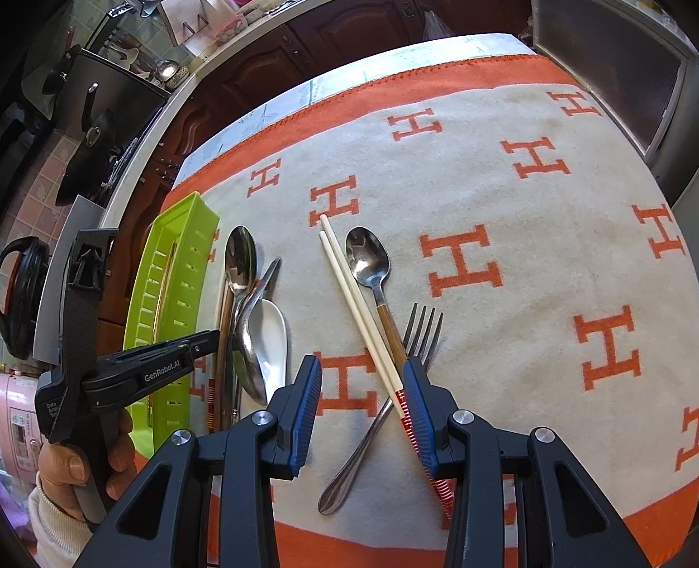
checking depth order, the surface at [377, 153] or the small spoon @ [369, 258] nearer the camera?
In the comparison between the surface at [377, 153] and the small spoon @ [369, 258], the closer to the camera is the small spoon @ [369, 258].

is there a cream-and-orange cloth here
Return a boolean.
True

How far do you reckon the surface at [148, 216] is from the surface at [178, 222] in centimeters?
From the surface at [148, 216] to the surface at [178, 222] it is 31.0 cm.

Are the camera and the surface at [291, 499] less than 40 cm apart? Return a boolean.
True

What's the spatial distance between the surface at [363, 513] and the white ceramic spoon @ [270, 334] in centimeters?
The vector from the surface at [363, 513] to the white ceramic spoon @ [270, 334] has a length of 14.7 cm.

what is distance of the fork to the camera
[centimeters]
The camera's distance to the fork comes out to 16.5 cm.

